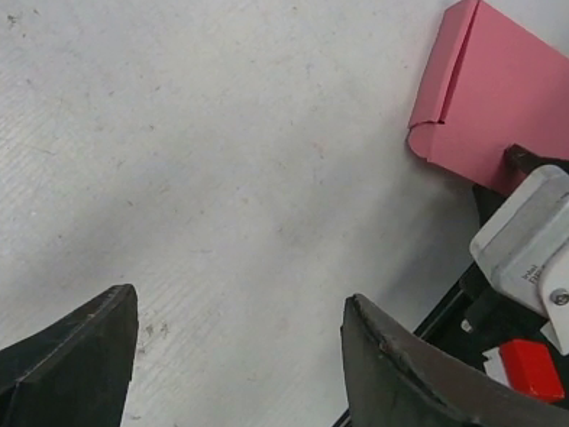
> Tell me the distance from the viewpoint to the point at (352, 214). Report lengths in inches. No need to be exact.
About 13 inches.
> Tell me the distance from the viewpoint to the point at (168, 52). Report lengths in inches. No need to be exact.
About 11 inches.
> Tell me the distance from the viewpoint to the point at (215, 19). Report lengths in inches. No need to be exact.
About 12 inches.
> Tell me the distance from the viewpoint to the point at (233, 303). Report lengths in inches. No need to be exact.
About 12 inches.
> Tell me the distance from the viewpoint to the point at (28, 174). Report lengths in inches. No need to be exact.
About 10 inches.
> Tell me the distance from the viewpoint to the point at (31, 5). Report lengths in inches. No need to be exact.
About 10 inches.
> What depth does the camera see the point at (217, 229) at? Report lengths in inches. No need to be exact.
About 12 inches.
> Compute the norm of the vector from the point at (217, 229) to the point at (31, 5). Report lengths in inches. No need to be exact.
About 5 inches.
